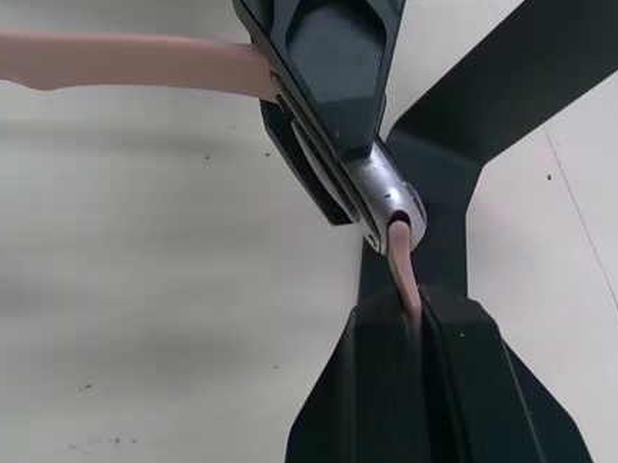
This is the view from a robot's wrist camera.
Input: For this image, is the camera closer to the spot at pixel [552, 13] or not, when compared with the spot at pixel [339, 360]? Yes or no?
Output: no
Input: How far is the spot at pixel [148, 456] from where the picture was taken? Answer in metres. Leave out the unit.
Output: 0.179
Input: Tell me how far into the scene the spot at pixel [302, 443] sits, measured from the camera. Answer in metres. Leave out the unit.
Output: 0.065
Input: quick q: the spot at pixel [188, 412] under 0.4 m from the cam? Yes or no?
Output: yes
